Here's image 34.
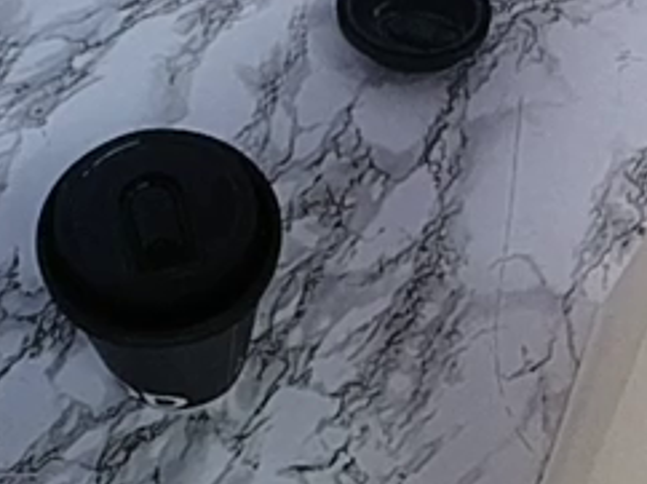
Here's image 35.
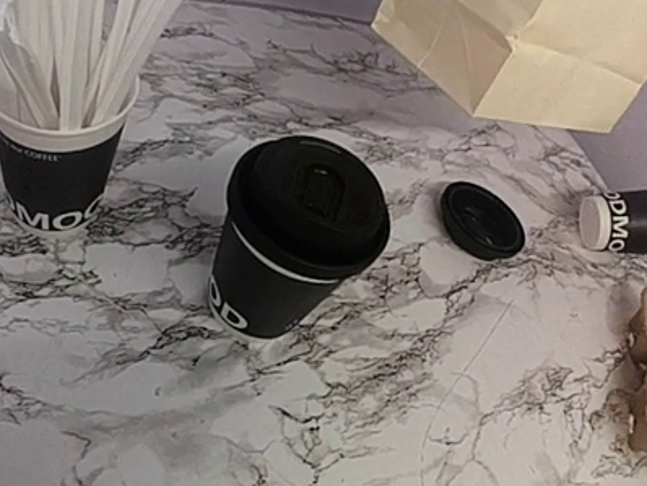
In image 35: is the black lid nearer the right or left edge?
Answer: right
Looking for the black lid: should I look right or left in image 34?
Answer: left
